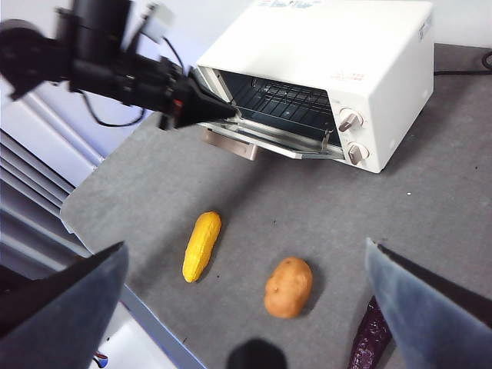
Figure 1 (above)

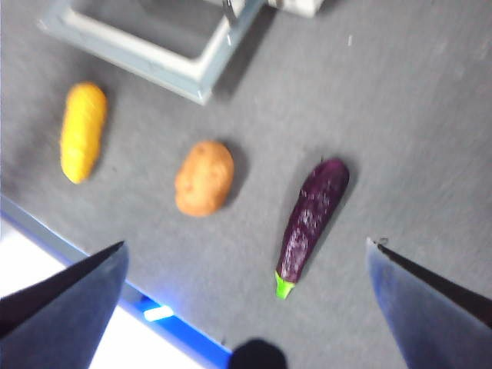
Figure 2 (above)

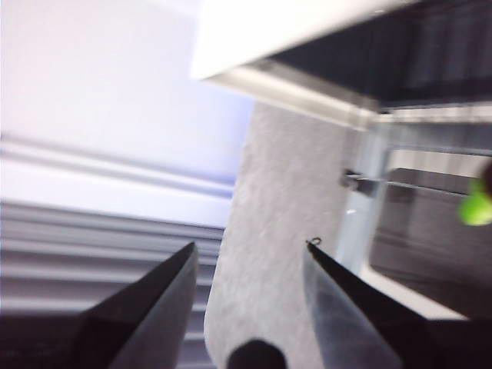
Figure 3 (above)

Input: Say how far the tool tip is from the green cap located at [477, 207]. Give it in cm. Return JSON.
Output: {"value_cm": 11.0}
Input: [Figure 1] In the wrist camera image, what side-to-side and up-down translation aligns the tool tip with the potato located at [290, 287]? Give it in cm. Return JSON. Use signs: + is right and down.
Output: {"right_cm": 5.5, "down_cm": 24.3}
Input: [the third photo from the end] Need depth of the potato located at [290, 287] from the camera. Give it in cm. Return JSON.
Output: {"value_cm": 49.3}
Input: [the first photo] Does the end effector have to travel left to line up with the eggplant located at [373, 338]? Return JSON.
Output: {"value": false}
